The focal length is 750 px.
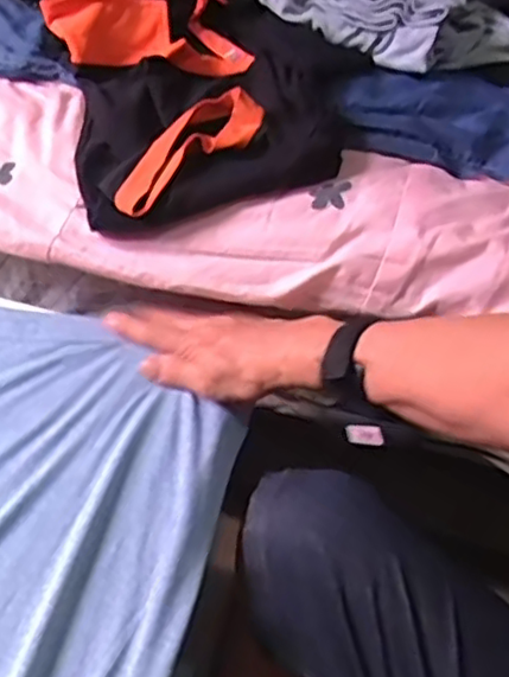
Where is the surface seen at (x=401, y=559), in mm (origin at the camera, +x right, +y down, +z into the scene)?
(97, 145, 517)

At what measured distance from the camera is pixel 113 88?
639 millimetres

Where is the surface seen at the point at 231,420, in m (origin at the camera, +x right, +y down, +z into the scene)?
(-0.018, 0.064, 0.599)

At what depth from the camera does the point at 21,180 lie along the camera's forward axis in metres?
0.616

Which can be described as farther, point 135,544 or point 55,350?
point 55,350

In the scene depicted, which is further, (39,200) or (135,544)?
(39,200)

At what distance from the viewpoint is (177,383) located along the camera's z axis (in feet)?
1.929

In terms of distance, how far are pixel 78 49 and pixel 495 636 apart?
0.555 m

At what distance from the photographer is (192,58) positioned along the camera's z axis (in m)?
0.662

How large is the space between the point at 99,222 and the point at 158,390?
14.4 centimetres

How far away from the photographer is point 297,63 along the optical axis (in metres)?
0.668

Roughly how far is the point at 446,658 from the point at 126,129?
0.457 metres

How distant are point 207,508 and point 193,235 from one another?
211mm

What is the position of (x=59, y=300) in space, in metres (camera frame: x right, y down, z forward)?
(-0.183, -0.036, 0.694)

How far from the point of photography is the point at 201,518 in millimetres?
539

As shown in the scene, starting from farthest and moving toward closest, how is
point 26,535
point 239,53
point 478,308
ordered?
1. point 239,53
2. point 478,308
3. point 26,535

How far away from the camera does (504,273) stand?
0.575m

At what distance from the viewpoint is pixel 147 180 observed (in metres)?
0.576

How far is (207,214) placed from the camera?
59.5 centimetres

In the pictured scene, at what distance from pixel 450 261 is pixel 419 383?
151 mm

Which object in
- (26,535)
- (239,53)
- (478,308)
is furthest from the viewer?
(239,53)

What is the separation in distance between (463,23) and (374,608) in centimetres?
56.0

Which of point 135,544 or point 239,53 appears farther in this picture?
point 239,53
